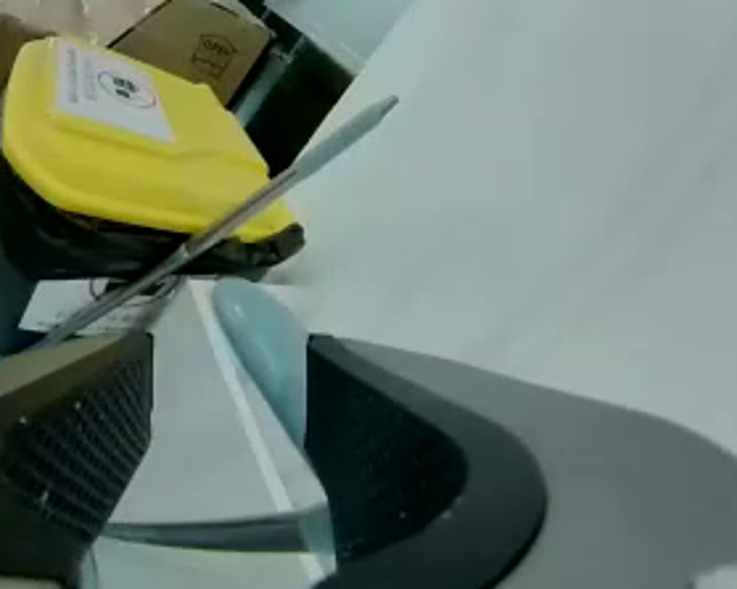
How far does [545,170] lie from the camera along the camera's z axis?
1.288ft

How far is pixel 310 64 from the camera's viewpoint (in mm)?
1190

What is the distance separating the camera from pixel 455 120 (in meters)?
0.434

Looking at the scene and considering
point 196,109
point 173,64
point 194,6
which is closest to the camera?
point 196,109

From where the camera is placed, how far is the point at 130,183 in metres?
0.330

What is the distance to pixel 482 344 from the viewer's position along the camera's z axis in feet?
1.433

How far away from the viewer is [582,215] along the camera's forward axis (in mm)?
380

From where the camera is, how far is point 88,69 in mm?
353

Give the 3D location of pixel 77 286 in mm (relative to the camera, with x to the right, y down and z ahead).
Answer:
(-329, 13, 393)

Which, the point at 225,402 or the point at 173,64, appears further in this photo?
the point at 173,64

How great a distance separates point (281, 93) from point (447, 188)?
1.072 metres

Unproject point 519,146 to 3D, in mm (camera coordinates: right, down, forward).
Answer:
(161, -140, 404)

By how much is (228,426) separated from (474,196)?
0.324m

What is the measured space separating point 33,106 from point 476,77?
0.487 metres

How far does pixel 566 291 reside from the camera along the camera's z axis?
1.287ft

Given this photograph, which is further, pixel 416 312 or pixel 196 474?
pixel 416 312

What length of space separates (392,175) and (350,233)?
0.091 meters

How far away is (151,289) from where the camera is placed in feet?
1.545

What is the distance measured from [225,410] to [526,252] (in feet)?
1.019

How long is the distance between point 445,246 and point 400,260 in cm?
5.6

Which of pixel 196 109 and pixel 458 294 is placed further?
pixel 196 109

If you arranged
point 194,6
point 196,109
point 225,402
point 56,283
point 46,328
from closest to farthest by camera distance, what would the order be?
point 225,402 < point 56,283 < point 46,328 < point 196,109 < point 194,6

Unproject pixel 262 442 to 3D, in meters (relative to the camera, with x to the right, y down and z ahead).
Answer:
(-0.077, 0.120, 0.322)
